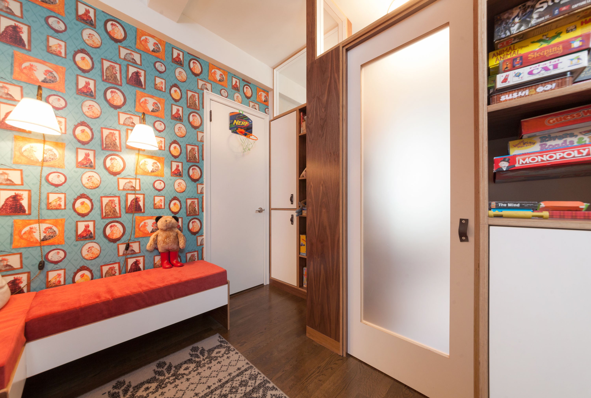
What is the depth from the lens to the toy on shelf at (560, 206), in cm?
77.6
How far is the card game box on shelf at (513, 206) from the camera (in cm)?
85.9
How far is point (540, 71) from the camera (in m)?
0.792
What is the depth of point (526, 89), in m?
0.819
